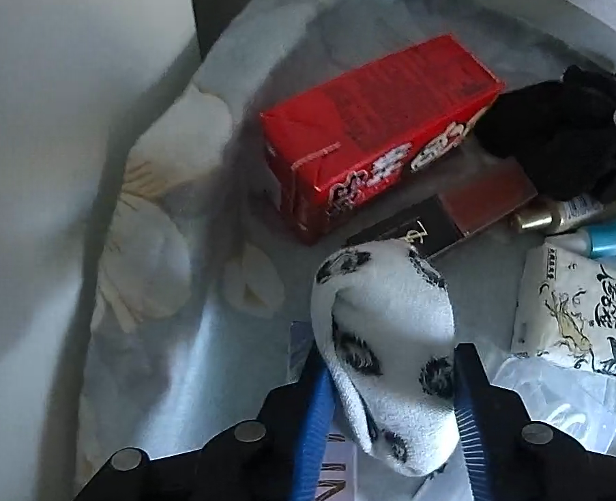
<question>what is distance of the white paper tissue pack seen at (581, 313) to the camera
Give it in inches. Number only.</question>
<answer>5.8</answer>
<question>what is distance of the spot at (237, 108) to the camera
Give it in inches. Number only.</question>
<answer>5.6</answer>
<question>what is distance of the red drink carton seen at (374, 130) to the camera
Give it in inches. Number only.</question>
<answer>5.5</answer>
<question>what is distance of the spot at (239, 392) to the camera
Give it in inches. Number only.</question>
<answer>5.9</answer>
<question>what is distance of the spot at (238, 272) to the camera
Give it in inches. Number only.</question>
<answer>6.5</answer>
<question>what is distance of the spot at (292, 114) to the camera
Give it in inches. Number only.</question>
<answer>5.5</answer>
